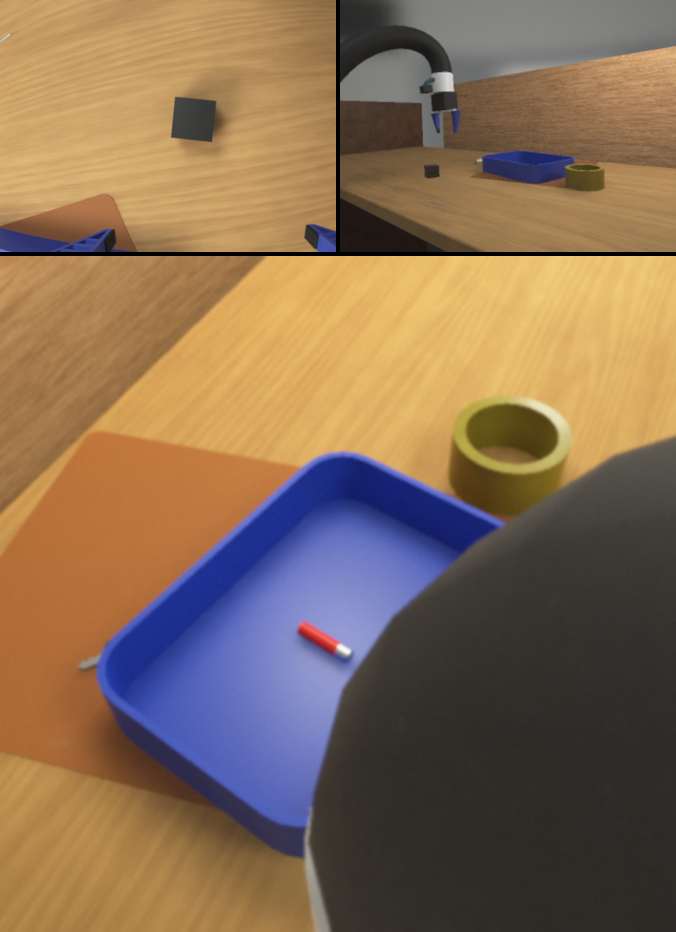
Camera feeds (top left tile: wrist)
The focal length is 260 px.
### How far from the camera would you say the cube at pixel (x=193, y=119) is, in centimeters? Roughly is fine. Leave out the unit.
23

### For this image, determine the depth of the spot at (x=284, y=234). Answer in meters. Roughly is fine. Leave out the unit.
0.26

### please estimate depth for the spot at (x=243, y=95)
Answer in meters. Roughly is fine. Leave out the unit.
0.26

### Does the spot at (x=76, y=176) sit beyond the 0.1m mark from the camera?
Yes.

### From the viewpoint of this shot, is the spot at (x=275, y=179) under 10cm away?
No.

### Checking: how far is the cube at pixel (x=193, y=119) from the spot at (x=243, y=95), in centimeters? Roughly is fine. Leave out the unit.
7

